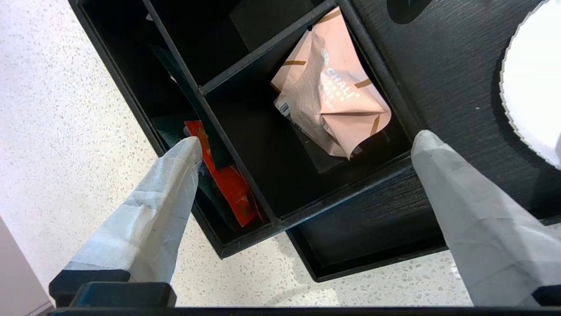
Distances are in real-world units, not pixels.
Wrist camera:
d(the point at (423, 256), the point at (49, 200)): 50.5 centimeters
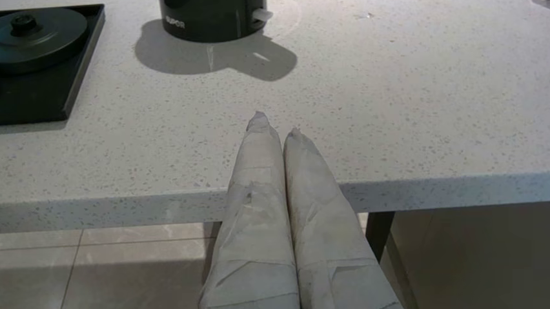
d(the point at (155, 148), the point at (0, 92)): 19.0 centimeters
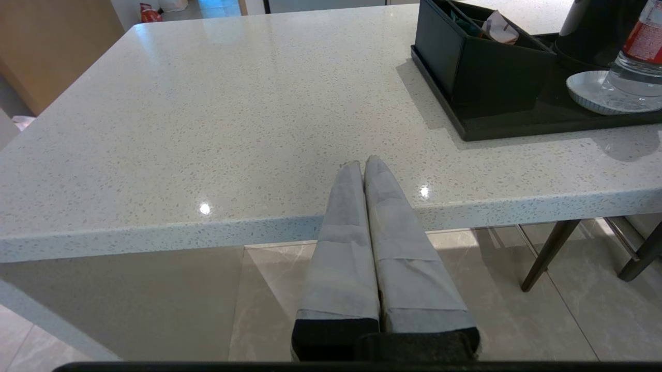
d(the point at (398, 140), the point at (562, 215)): 13.8 centimeters
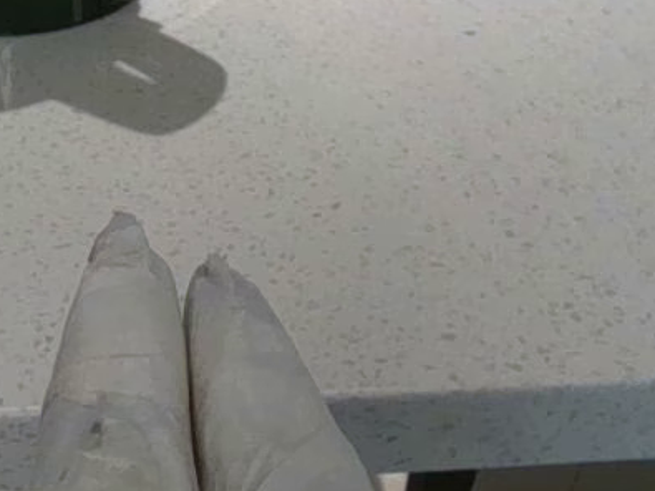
d(the point at (334, 329), the point at (354, 184)): 7.6 centimeters
